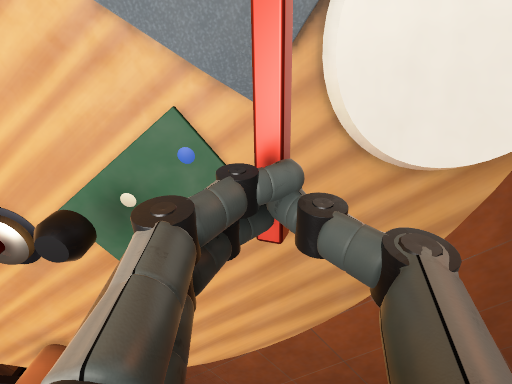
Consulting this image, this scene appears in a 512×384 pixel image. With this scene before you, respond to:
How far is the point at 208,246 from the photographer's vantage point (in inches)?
4.03

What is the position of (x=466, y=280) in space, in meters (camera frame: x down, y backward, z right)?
(0.444, -1.402, 1.056)

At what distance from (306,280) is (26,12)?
477mm

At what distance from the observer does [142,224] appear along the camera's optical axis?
0.237ft

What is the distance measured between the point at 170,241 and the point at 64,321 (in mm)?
611

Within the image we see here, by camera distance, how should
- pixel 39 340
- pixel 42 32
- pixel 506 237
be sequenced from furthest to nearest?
pixel 506 237
pixel 39 340
pixel 42 32

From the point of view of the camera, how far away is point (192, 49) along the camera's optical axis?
0.28m

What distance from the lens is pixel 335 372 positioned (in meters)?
1.83

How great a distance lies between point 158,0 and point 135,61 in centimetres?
6.9

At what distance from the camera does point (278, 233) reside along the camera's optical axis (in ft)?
0.43

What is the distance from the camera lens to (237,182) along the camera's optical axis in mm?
97

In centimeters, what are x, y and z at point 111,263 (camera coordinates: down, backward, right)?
(11.4, -44.5, -23.0)

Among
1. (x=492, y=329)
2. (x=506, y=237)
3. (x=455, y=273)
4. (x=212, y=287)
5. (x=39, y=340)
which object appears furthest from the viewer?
(x=492, y=329)

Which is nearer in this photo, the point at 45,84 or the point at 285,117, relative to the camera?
the point at 285,117

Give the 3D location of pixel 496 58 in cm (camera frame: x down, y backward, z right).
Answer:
(-12.7, -26.6, 22.9)

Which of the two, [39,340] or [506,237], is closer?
[39,340]

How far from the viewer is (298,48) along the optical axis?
0.947ft

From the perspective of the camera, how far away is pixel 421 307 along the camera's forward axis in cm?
6.1

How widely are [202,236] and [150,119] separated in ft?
0.95

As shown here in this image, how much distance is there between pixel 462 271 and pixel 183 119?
5.232ft

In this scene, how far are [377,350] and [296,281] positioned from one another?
1.65 metres

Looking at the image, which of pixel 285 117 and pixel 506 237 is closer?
pixel 285 117

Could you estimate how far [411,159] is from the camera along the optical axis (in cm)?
31.1
